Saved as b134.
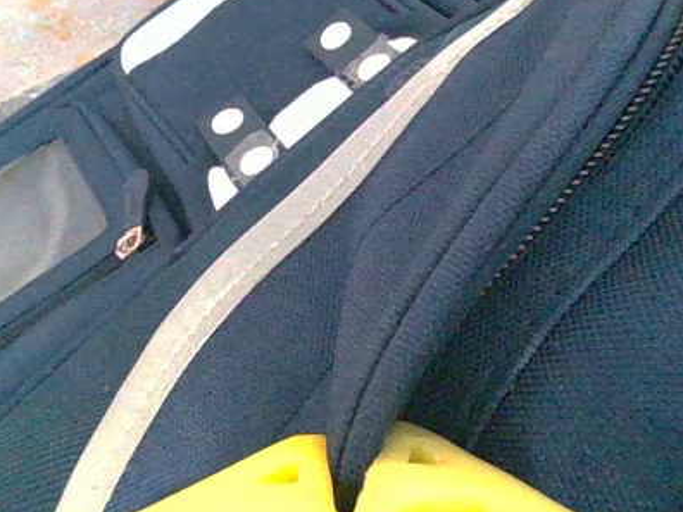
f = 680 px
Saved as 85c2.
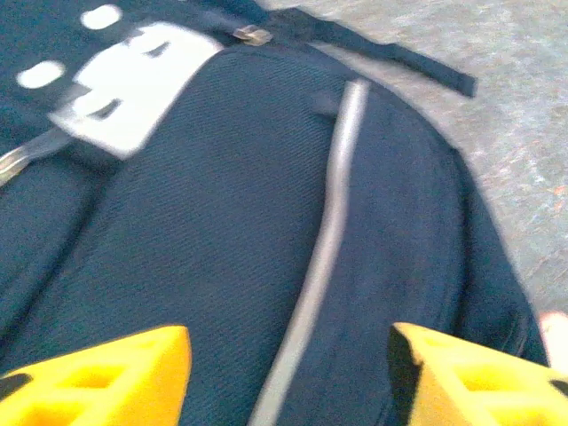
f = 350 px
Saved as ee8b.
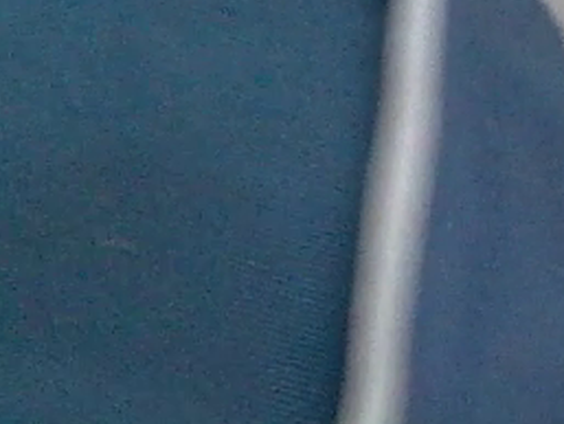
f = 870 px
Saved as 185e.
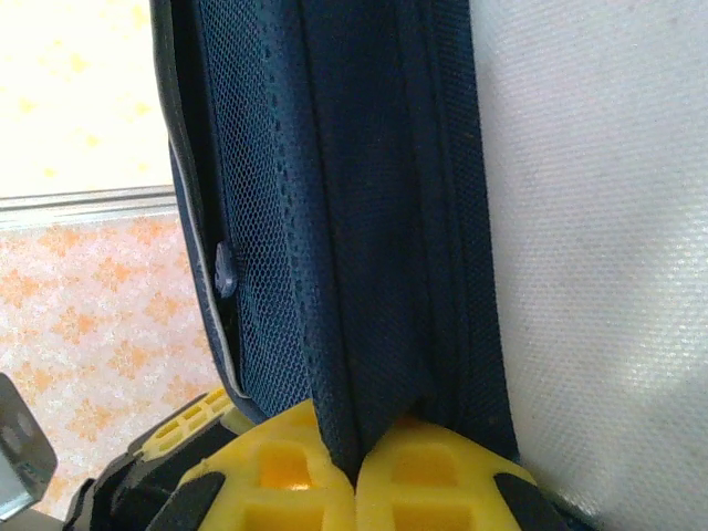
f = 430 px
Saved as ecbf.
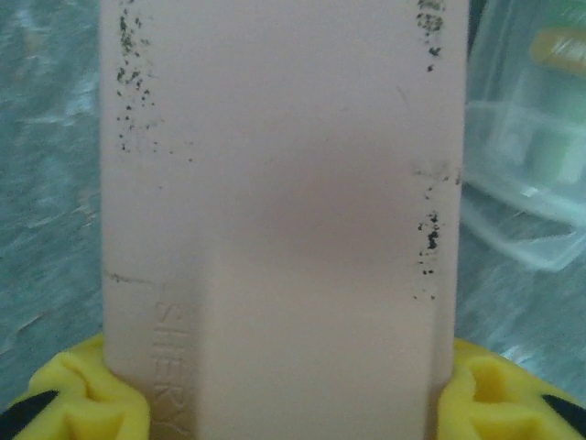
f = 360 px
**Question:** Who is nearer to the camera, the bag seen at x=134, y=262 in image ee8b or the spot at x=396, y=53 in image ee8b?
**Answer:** Going with the bag seen at x=134, y=262 in image ee8b.

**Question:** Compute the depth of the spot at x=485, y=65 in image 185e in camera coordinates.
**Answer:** It's about 7.8 cm away.

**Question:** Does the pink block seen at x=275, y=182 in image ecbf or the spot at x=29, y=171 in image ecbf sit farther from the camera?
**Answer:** It would be the spot at x=29, y=171 in image ecbf.

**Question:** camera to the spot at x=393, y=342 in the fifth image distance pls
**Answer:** Roughly 6.3 cm from the viewpoint.

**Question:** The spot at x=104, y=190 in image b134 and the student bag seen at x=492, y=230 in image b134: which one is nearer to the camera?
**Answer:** That's the student bag seen at x=492, y=230 in image b134.

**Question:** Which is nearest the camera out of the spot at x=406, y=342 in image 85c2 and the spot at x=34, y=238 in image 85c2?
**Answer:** That would be the spot at x=406, y=342 in image 85c2.

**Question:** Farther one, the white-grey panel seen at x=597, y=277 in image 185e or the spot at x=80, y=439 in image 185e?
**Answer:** The spot at x=80, y=439 in image 185e lies farther out.

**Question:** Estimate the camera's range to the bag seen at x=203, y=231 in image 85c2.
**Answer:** That's 18.3 cm.

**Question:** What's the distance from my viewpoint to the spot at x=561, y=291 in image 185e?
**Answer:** Roughly 6.9 cm from the viewpoint.

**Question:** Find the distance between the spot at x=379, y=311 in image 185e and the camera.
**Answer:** Looks like 7.3 cm.

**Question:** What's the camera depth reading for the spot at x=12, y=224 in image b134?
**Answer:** Looks like 29.9 cm.

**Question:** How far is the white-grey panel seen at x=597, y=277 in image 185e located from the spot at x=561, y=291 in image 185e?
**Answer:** roughly 0.6 cm

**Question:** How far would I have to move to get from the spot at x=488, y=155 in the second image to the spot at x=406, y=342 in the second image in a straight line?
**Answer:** approx 29.8 cm

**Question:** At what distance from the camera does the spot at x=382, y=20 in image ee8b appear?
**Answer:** Approximately 23.6 cm.

